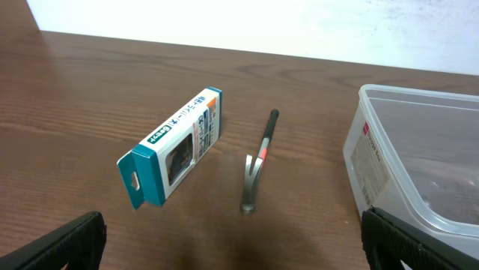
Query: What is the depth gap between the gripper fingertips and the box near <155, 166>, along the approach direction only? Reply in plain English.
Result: Counting only the direction the gripper points, the box near <155, 166> is ahead of the jaw tips by 4.6 in.
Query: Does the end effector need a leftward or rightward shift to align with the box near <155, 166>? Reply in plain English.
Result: To reach the box near <155, 166>, the hand has to go left.
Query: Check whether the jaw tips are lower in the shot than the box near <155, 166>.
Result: Yes.
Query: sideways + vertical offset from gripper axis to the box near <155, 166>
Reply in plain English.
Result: The in-plane displacement from the gripper axis to the box near <155, 166> amounts to 3.1 in left and 2.0 in down.
